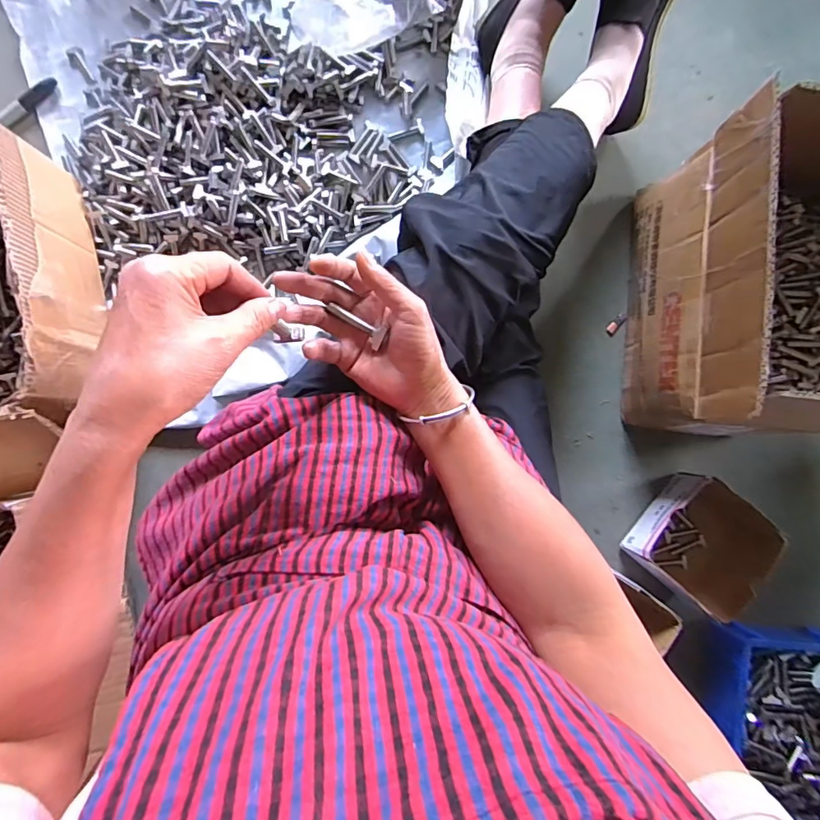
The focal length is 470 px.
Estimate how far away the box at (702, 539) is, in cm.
66.8
